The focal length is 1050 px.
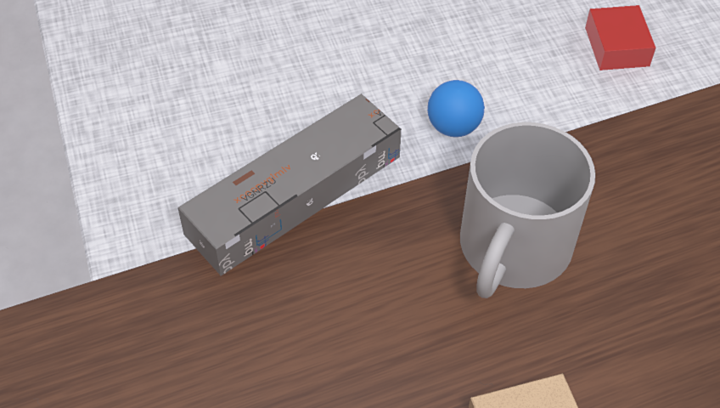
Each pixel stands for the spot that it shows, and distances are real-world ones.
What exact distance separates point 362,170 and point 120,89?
8.33 inches

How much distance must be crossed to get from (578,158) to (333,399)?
225 mm

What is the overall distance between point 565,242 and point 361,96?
0.192m

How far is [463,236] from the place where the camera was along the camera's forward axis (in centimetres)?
72.8

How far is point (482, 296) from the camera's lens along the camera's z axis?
2.213 ft

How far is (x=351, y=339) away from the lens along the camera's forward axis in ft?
2.279

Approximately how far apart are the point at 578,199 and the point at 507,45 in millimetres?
196

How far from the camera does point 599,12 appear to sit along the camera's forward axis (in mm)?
851

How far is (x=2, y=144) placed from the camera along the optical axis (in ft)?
6.376

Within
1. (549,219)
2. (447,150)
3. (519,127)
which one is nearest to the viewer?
(549,219)

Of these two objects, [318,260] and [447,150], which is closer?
[318,260]

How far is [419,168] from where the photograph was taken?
0.781 m

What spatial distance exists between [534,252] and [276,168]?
0.618ft

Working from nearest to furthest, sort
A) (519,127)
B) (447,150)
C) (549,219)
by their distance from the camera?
(549,219) < (519,127) < (447,150)

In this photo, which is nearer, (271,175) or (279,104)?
(271,175)

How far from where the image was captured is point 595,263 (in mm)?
732

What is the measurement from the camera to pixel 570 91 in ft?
2.720

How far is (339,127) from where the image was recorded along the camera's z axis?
29.90 inches

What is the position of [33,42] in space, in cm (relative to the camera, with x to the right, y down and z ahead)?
(-65.3, -32.2, 210.1)

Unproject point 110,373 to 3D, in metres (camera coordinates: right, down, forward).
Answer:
(-0.161, 0.109, 0.678)

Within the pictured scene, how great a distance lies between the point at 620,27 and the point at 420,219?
24.1 cm

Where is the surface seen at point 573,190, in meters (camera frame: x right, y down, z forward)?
(0.146, -0.009, 0.718)
